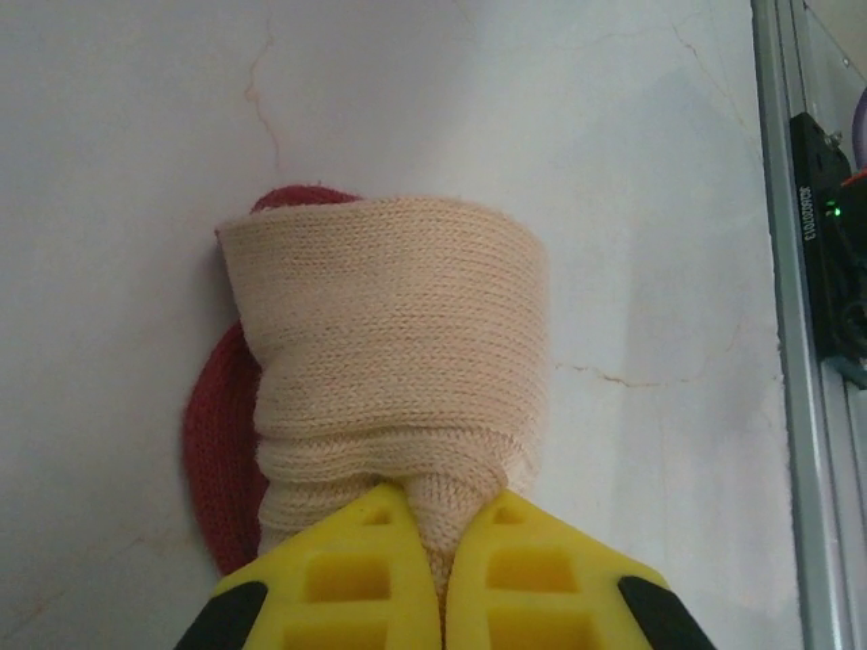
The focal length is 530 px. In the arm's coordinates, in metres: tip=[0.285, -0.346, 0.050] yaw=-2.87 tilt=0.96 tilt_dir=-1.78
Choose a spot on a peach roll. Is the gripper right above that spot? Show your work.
Peach roll: at (393, 339)
Where the gripper would land: (358, 524)
Gap right in the picture ≈ -0.017 m (as if seen from straight overhead; perspective puts the point's pixel right of the landing spot)
Gap up in the picture ≈ 0.027 m
Picture right, in the arm's axes = (cos(yaw), sin(yaw)) = (cos(-2.87), sin(-2.87)) = (-0.963, -0.268)
Picture up, in the arm's axes = (-sin(yaw), cos(yaw)) = (0.268, -0.963)
Move = gap right × picture right + gap up × picture up = -0.017 × (-0.963, -0.268) + 0.027 × (0.268, -0.963) = (0.024, -0.021) m
Goal = tip + move = (0.285, -0.346) + (0.024, -0.021) = (0.309, -0.367) m
Length of the move = √(0.024² + (-0.021)²) = 0.032 m
Lined up (within 0.02 m)? 0.032 ≥ 0.02, so no
